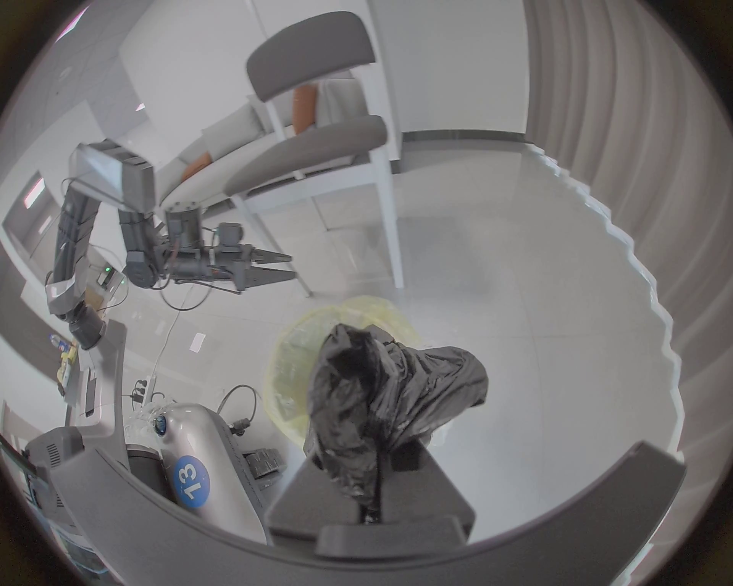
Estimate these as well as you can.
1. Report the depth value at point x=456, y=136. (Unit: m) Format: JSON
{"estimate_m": 1.383}
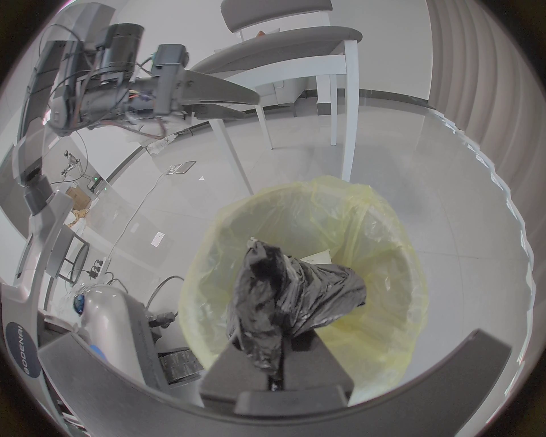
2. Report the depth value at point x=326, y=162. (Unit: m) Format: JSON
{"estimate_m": 0.598}
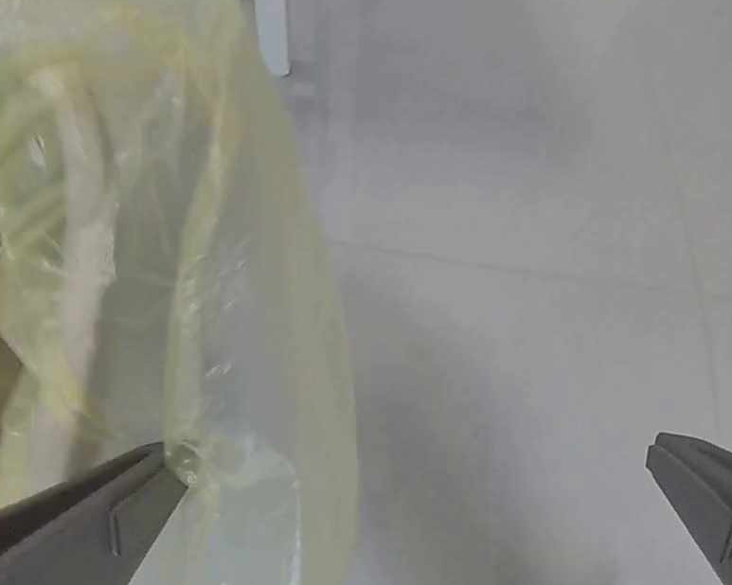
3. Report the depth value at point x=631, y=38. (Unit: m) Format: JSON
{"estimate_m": 0.487}
